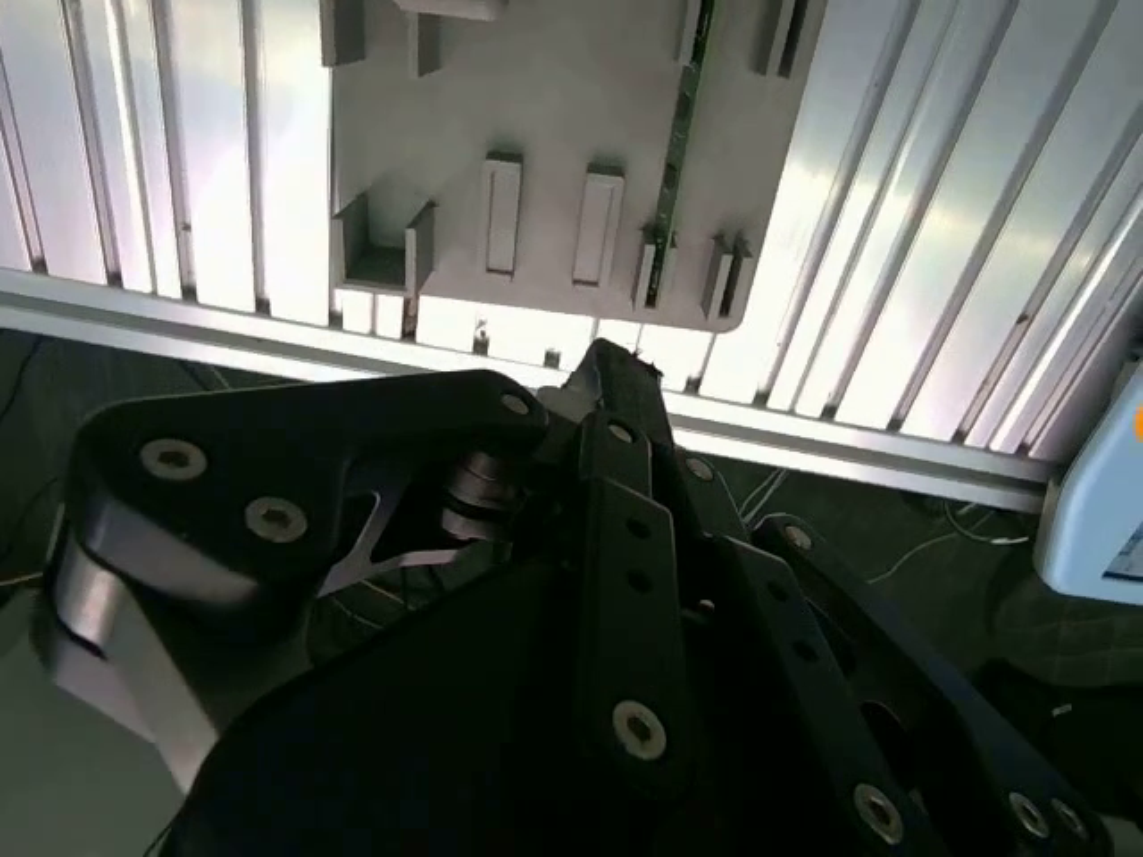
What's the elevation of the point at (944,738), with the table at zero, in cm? 29.2 centimetres.
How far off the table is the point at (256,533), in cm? 29.6 centimetres.
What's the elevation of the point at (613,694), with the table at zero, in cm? 30.6 centimetres.
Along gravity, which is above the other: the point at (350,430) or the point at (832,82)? The point at (350,430).
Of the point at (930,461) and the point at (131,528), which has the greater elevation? The point at (131,528).
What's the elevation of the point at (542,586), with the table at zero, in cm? 28.6 centimetres.
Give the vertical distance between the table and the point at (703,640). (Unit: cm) 28.5 centimetres.
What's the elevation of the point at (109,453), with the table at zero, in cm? 29.3 centimetres.
